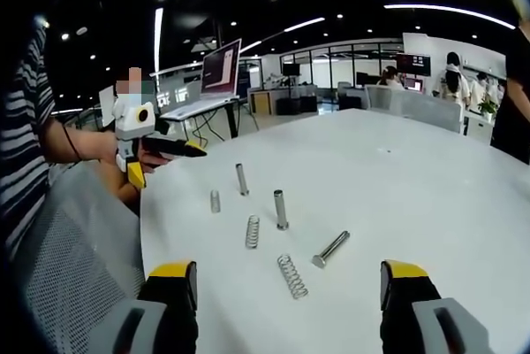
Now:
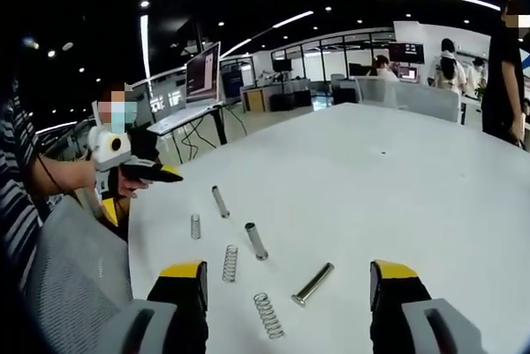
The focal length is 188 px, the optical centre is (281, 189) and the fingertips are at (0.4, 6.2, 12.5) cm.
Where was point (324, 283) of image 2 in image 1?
[342, 247]
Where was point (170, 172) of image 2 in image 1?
[195, 147]
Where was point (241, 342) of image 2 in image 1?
[266, 302]
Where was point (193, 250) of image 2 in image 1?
[212, 223]
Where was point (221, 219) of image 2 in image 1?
[240, 196]
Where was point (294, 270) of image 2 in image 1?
[313, 238]
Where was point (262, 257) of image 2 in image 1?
[283, 227]
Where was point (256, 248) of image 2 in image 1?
[280, 216]
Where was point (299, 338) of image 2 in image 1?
[320, 298]
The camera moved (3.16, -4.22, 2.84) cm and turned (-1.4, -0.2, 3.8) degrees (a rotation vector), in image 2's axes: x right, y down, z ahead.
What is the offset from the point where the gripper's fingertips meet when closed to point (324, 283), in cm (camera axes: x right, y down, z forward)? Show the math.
Match in image 1: (342, 247)
Lens distortion: too large to triangulate
Estimated depth ≈ 18.7 cm
Right of the camera ≈ 4.8 cm
Down from the camera ≈ 10.5 cm
From the fingertips = (right, down, depth) − fingertips = (4.8, 10.5, 18.7) − (0.4, 6.2, 12.5) = (4.4, 4.3, 6.2) cm
If I closed now, would that point be between the fingertips? no
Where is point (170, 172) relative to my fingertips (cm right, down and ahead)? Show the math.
Match in image 1: (195, 147)
Lens distortion: too large to triangulate
Estimated depth ≈ 27.8 cm
Right of the camera ≈ -18.9 cm
Down from the camera ≈ -2.9 cm
From the fingertips = (right, down, depth) − fingertips = (-18.9, -2.9, 27.8) − (0.4, 6.2, 12.5) = (-19.3, -9.1, 15.3) cm
If I closed now, would that point be between the fingertips? no
